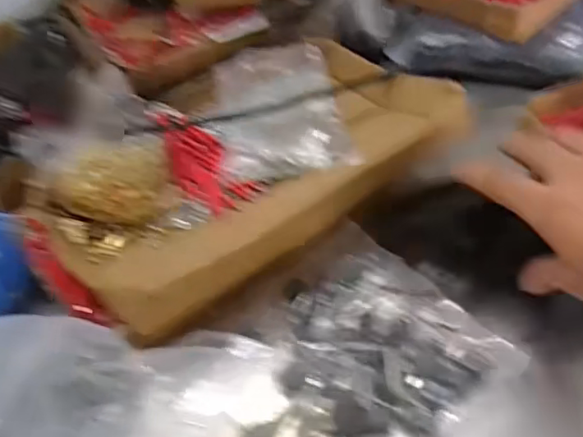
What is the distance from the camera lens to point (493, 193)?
1.160 ft

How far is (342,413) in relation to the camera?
0.36 meters

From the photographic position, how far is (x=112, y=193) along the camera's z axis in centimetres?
48.0

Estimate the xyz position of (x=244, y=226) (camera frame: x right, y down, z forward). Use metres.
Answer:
(-0.038, 0.006, 0.471)

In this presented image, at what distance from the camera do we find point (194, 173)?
52.3cm

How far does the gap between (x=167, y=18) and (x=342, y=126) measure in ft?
1.10

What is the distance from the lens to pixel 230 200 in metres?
0.48

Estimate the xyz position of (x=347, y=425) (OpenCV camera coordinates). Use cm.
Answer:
(3.4, 12.3, 35.4)

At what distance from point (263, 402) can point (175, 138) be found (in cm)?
26.2

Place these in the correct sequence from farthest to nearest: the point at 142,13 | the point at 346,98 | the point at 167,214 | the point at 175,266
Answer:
the point at 142,13, the point at 346,98, the point at 167,214, the point at 175,266

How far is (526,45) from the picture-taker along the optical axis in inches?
23.13

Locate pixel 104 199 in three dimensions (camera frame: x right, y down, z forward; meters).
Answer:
(-0.152, -0.016, 0.480)

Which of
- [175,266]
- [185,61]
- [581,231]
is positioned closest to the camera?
[581,231]

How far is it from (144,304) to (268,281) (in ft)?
0.31

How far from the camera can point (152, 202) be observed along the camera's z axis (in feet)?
1.61

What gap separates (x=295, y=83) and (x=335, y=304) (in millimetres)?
245

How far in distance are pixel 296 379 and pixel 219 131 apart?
0.865ft

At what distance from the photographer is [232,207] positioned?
48.3 cm

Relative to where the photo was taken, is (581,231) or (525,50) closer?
(581,231)

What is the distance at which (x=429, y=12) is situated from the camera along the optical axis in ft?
2.12

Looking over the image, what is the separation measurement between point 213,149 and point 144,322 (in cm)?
20.5

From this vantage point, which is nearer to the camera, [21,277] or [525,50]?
[21,277]

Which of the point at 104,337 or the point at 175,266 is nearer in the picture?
the point at 104,337
